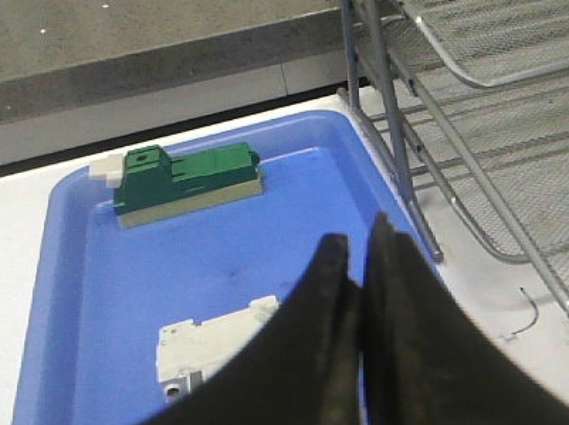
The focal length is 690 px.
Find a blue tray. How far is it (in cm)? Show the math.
Pixel: (114, 284)
Edge pixels: (22, 361), (353, 130)
Apparent span = √((353 - 22)² + (361 - 130)²) = 404 px
Actual span ≈ 30.4 cm
Distance from the camera = focal length · actual span / apparent span = 690 · 30.4 / 404 = 51.9 cm
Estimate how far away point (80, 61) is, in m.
0.656
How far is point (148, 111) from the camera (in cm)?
70.1
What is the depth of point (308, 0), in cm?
72.6
